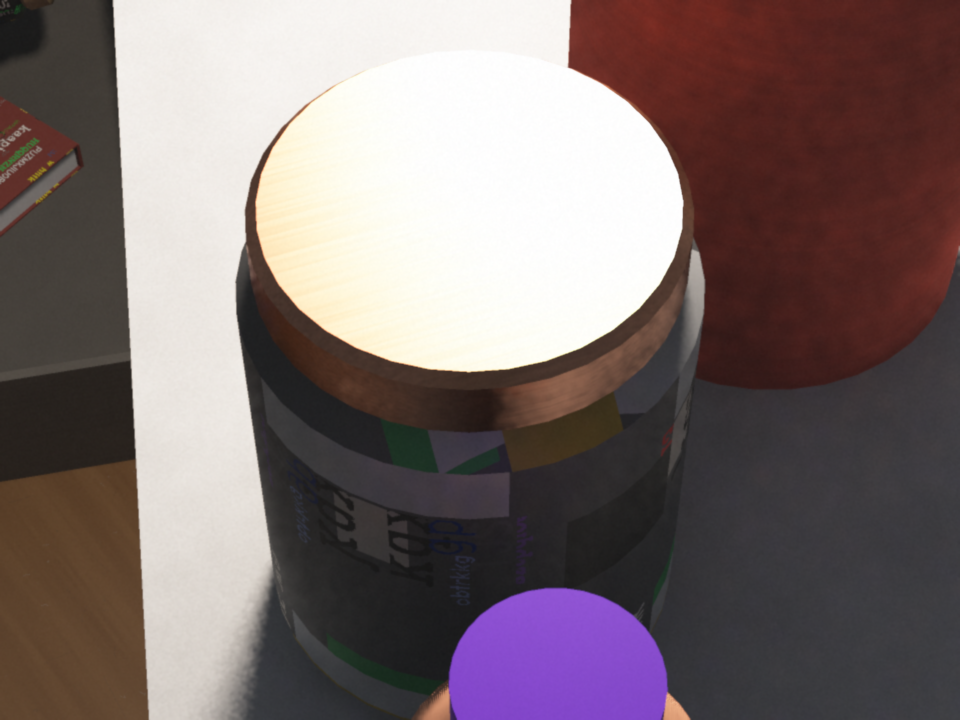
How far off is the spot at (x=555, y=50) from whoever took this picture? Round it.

The spot at (x=555, y=50) is at a depth of 52 cm.

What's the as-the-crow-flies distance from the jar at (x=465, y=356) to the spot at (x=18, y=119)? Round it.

Measured point to point, the jar at (x=465, y=356) and the spot at (x=18, y=119) are 85 cm apart.

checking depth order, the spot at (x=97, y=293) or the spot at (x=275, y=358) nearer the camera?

Of the two, the spot at (x=97, y=293) and the spot at (x=275, y=358), the one nearest the camera is the spot at (x=275, y=358).

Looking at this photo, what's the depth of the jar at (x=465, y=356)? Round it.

Measured from the camera, the jar at (x=465, y=356) is 33 cm away.

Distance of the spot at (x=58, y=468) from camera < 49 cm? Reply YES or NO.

NO.

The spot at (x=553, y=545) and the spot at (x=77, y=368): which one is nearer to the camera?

Of the spot at (x=553, y=545) and the spot at (x=77, y=368), the camera is closer to the spot at (x=553, y=545).

